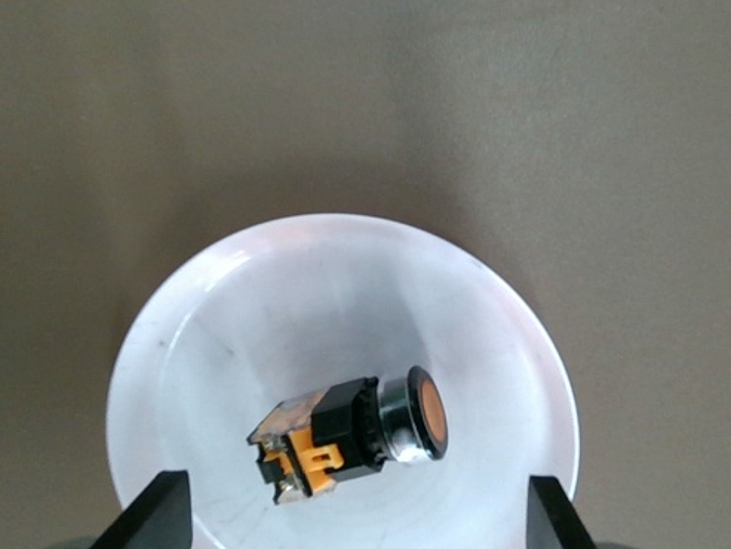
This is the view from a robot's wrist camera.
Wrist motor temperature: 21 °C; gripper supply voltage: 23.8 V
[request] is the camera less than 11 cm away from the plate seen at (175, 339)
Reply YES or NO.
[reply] NO.
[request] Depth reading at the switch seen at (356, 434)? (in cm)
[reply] Roughly 20 cm.
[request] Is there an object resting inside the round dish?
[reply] Yes, an object is resting inside the dish.
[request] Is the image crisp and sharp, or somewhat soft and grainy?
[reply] Somewhat soft and grainy
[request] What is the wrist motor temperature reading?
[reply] 21 °C
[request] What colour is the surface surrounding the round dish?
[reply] Brownish grey
